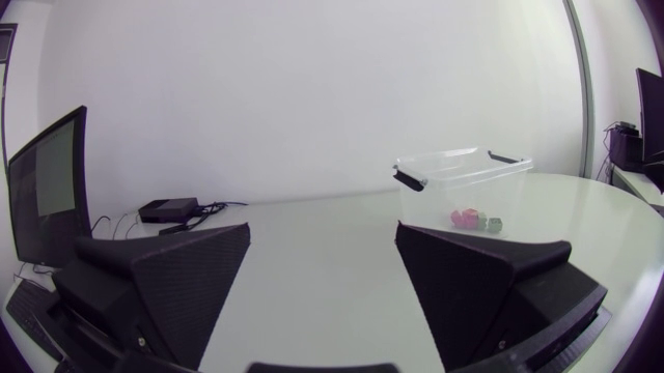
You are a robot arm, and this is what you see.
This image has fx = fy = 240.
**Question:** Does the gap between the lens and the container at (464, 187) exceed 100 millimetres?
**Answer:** yes

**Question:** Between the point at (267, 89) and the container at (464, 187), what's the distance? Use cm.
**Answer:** about 65.6 centimetres

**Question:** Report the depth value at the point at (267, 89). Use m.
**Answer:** about 0.741 metres

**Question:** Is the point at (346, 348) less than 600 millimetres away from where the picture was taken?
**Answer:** yes

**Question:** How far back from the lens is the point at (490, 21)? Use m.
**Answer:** about 0.630 metres

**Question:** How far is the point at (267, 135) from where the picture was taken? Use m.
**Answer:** about 0.778 metres

